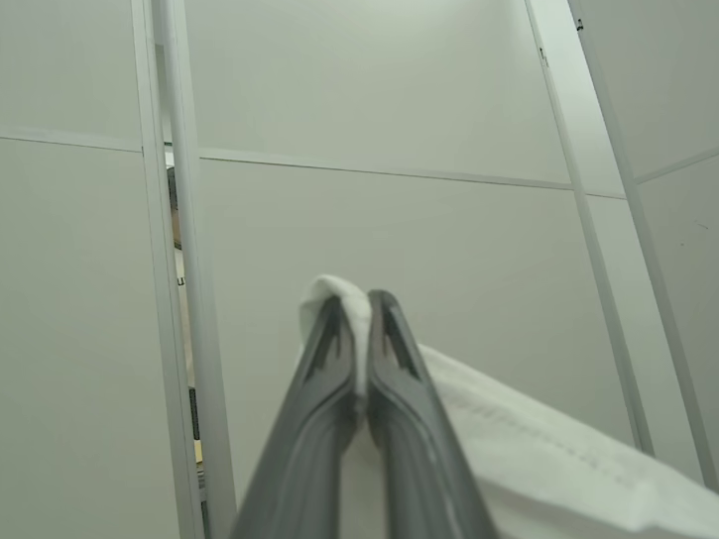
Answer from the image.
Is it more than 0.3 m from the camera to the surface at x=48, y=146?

Yes.

